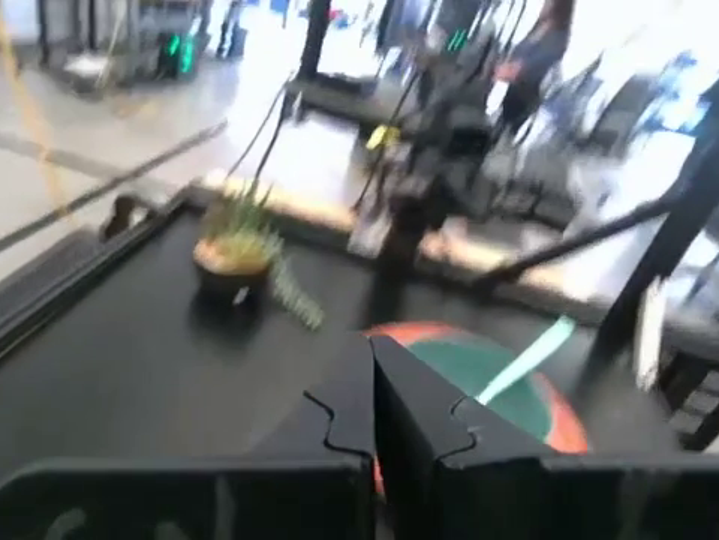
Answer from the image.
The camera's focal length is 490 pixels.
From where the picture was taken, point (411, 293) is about 73.6 centimeters away.
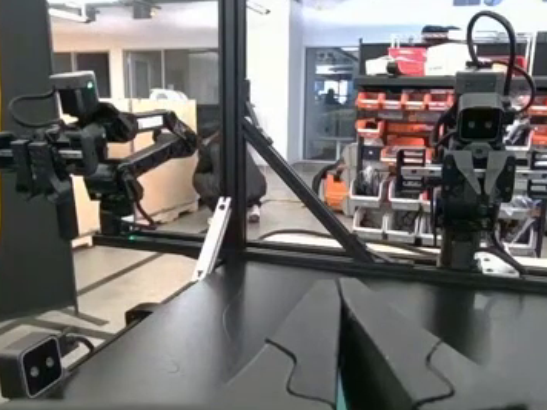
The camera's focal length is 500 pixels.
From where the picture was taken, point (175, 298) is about 65.6 centimeters away.
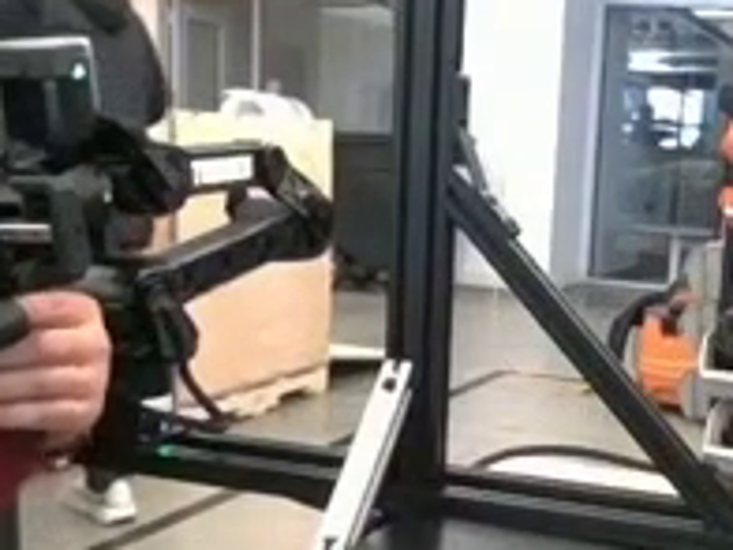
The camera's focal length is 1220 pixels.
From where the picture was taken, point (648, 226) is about 494.6 centimeters away.
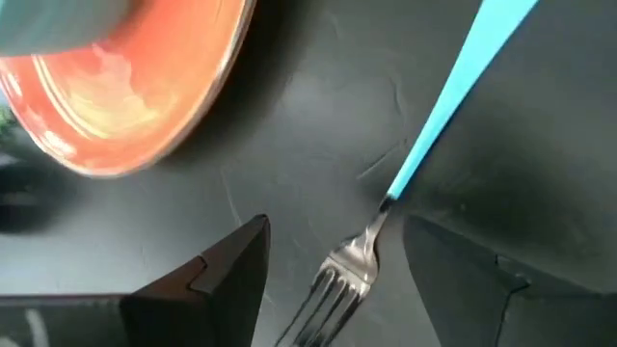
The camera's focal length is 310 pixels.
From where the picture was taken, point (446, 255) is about 7.9 centimeters away.
